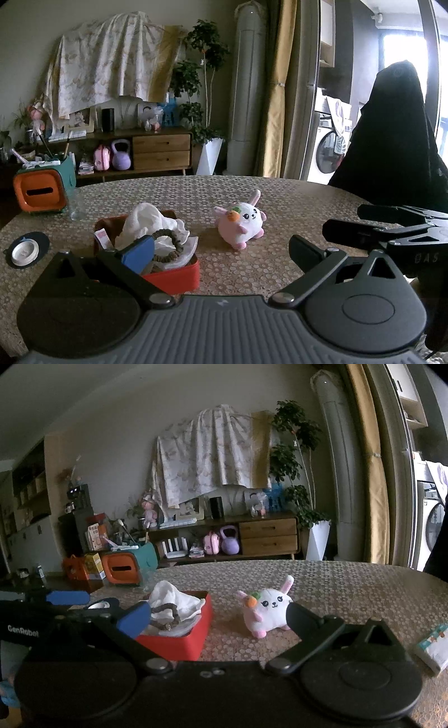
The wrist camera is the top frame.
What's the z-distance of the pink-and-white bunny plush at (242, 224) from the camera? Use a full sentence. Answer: The distance between the lens and the pink-and-white bunny plush at (242, 224) is 432 millimetres.
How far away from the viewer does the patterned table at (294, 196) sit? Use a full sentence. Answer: Along the camera's viewing axis, the patterned table at (294, 196) is 731 millimetres out.
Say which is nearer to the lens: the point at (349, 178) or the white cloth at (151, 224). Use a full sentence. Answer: In the comparison between the point at (349, 178) and the white cloth at (151, 224), the closer to the camera is the white cloth at (151, 224).
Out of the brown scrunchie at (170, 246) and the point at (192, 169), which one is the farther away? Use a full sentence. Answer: Seen from the camera, of the brown scrunchie at (170, 246) and the point at (192, 169) the further one is the point at (192, 169).
